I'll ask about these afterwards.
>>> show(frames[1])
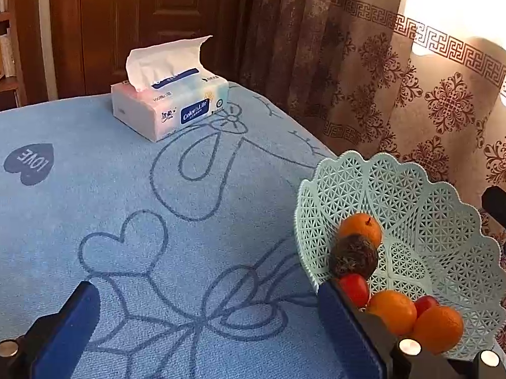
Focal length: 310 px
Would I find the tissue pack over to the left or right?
left
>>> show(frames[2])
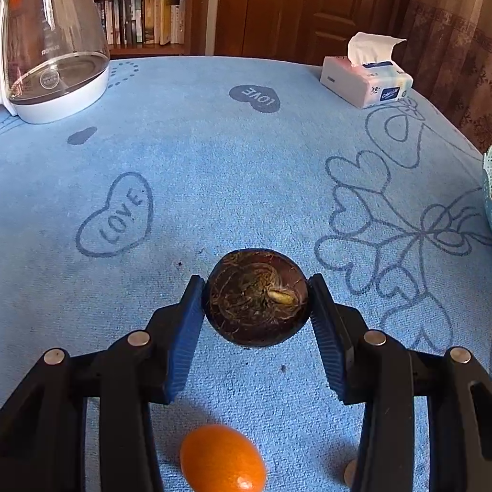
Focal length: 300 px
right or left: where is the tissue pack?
right
